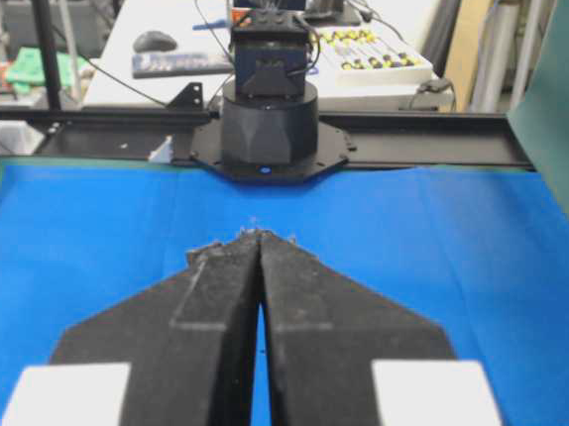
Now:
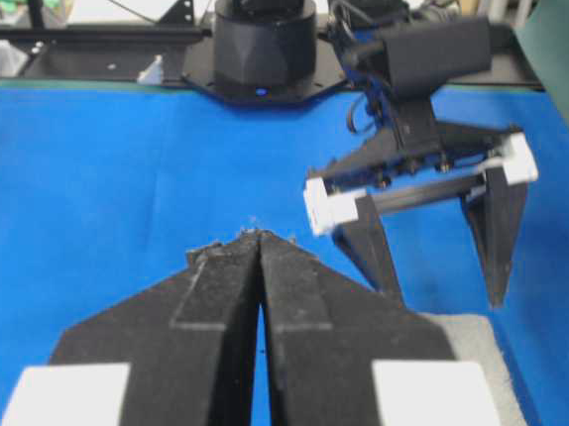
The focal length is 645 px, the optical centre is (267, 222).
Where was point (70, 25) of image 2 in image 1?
[85, 107]
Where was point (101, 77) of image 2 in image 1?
[114, 156]
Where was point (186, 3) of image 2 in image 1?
[195, 88]
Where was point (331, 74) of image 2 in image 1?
[332, 154]
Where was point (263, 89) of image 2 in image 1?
[267, 168]
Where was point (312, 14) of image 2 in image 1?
[314, 98]
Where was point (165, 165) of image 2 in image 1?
[173, 239]
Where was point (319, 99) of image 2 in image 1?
[321, 178]
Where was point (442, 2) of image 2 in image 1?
[437, 88]
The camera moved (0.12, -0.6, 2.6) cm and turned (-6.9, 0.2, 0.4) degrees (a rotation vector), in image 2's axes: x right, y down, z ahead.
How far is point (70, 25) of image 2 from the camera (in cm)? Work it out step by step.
In image 1: (85, 107)
Lens distortion: small
With the camera's turn undone = (85, 107) rotated by (6.9, -0.2, -0.4) degrees = (76, 26)
Parallax in x = 76 - 70 = 6 px, too small to triangulate
Depth ≈ 92.4 cm
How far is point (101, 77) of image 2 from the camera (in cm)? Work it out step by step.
In image 1: (114, 156)
Lens distortion: small
With the camera's turn undone = (114, 156) rotated by (6.9, -0.2, -0.4) degrees = (108, 77)
Parallax in x = 108 - 101 = 7 px, too small to triangulate
Depth ≈ 81.5 cm
